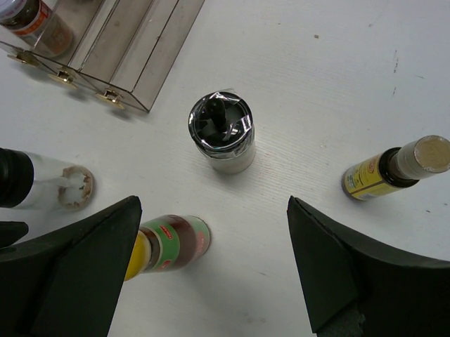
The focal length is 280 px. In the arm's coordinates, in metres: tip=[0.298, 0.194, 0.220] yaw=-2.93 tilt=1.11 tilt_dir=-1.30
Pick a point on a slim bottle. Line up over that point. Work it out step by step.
Slim bottle: at (396, 170)
Spot straight below the gripper: (241, 221)
Error right in the image ≈ 0.137 m
Error up in the image ≈ 0.035 m
Image right, in the arm's axes = (cos(yaw), sin(yaw)) = (cos(-2.93), sin(-2.93)) = (-0.978, -0.210)
Image up, in the arm's axes = (-sin(yaw), cos(yaw)) = (0.210, -0.978)
Move = error right × image right + error up × image up = 0.137 × (-0.978, -0.210) + 0.035 × (0.210, -0.978) = (-0.127, -0.063) m
Target = tip + move = (0.298, 0.194) + (-0.127, -0.063) = (0.171, 0.131) m
Distance to move = √((-0.127)² + (-0.063)²) = 0.142 m
Lined up already (within 0.02 m)? 0.142 ≥ 0.02, so no
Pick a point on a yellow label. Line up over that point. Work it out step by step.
Yellow label: at (364, 182)
Spot straight below the gripper: (241, 221)
Error right in the image ≈ 0.129 m
Error up in the image ≈ 0.034 m
Image right, in the arm's axes = (cos(yaw), sin(yaw)) = (cos(-2.93), sin(-2.93)) = (-0.978, -0.210)
Image up, in the arm's axes = (-sin(yaw), cos(yaw)) = (0.210, -0.978)
Move = error right × image right + error up × image up = 0.129 × (-0.978, -0.210) + 0.034 × (0.210, -0.978) = (-0.119, -0.060) m
Target = tip + move = (0.298, 0.194) + (-0.119, -0.060) = (0.179, 0.134) m
Distance to move = √((-0.119)² + (-0.060)²) = 0.133 m
Lined up already (within 0.02 m)? 0.133 ≥ 0.02, so no
